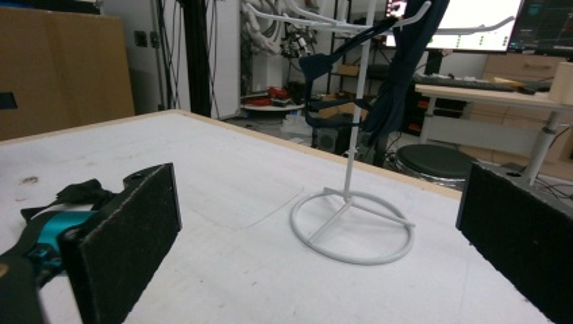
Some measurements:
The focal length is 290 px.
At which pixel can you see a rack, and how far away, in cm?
(352, 224), 33 cm
